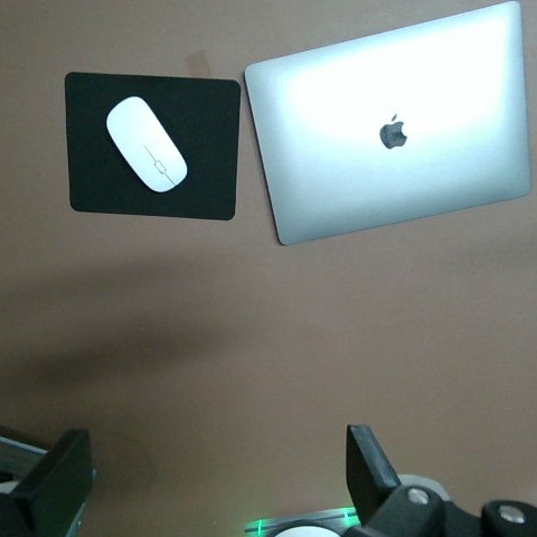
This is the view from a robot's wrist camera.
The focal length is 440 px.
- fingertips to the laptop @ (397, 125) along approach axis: 351mm
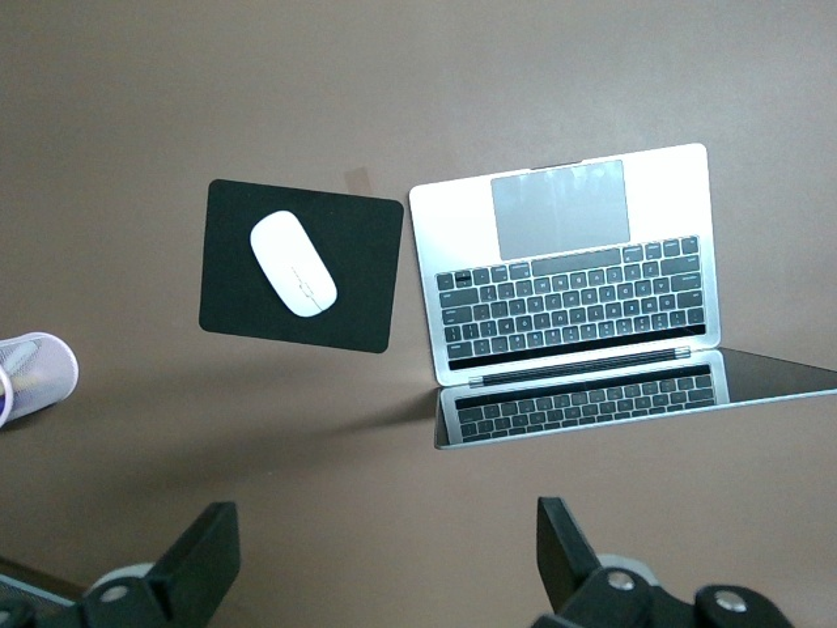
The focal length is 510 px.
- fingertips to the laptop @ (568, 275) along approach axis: 369mm
